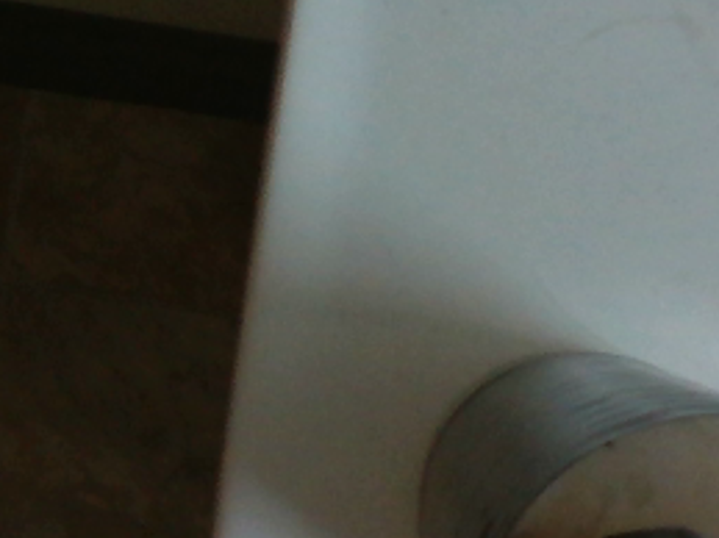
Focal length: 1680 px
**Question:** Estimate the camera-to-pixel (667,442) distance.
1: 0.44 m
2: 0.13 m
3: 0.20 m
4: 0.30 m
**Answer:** 3

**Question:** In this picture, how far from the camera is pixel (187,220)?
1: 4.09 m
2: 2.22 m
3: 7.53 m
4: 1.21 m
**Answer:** 4

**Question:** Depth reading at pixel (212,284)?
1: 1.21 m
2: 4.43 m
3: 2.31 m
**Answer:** 1

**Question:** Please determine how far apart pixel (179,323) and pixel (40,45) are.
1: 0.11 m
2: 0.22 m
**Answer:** 2

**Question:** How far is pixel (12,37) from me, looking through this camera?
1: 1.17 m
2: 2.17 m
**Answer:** 1

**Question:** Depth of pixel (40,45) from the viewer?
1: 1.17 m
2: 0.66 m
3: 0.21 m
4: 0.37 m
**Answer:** 1

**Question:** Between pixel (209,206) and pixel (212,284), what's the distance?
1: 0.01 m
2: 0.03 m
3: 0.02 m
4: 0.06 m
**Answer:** 4

